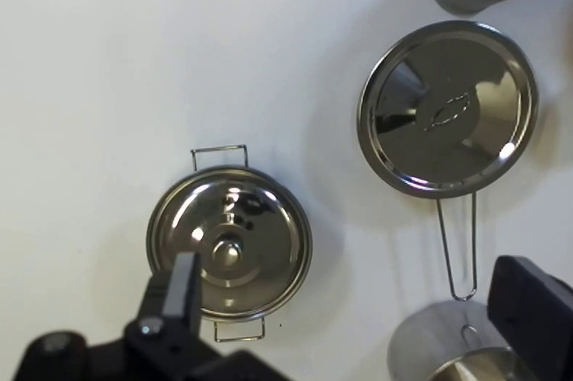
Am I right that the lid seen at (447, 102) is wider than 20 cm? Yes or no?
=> No
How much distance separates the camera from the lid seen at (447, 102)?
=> 29.5 cm
